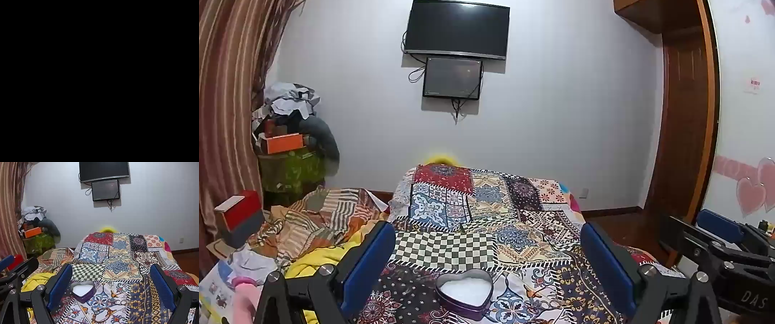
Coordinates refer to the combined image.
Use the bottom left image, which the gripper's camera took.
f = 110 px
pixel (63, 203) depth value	66 inches
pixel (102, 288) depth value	16 inches
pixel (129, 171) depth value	50 inches
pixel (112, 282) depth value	17 inches
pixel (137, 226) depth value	61 inches
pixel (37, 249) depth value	61 inches
